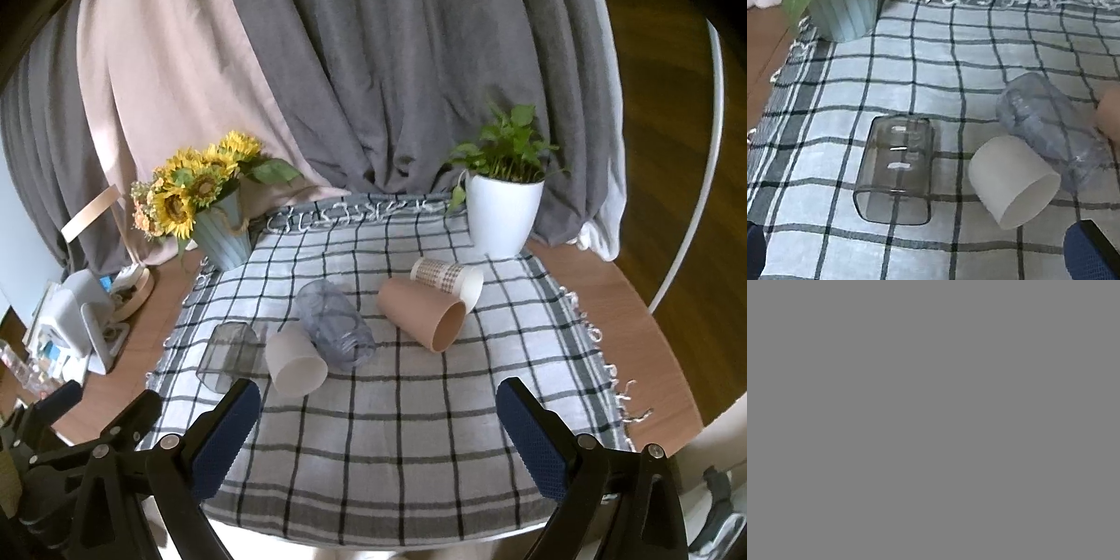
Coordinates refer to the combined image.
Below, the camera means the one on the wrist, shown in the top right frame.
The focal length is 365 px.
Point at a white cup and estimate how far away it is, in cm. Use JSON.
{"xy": [1012, 189], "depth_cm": 28.3}
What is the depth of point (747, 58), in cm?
54.4
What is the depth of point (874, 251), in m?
0.315
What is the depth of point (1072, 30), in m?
0.545
